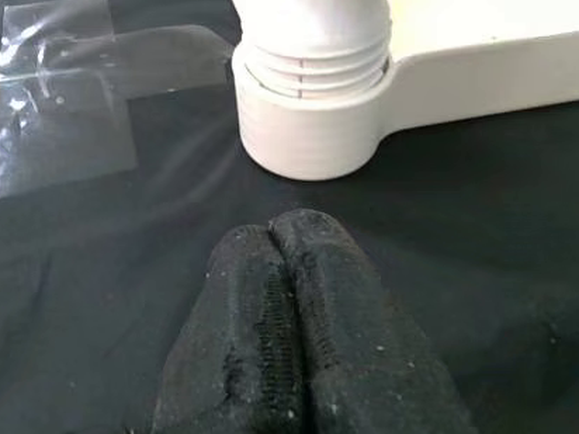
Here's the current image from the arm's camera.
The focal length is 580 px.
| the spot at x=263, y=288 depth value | 7 centimetres |
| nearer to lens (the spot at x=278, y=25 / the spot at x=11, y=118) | the spot at x=278, y=25 |
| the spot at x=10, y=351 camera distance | 16 centimetres |
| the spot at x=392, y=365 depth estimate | 6 centimetres |
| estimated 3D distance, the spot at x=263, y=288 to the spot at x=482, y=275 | 14 centimetres |
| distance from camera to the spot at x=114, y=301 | 18 centimetres |
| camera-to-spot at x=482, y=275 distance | 19 centimetres |
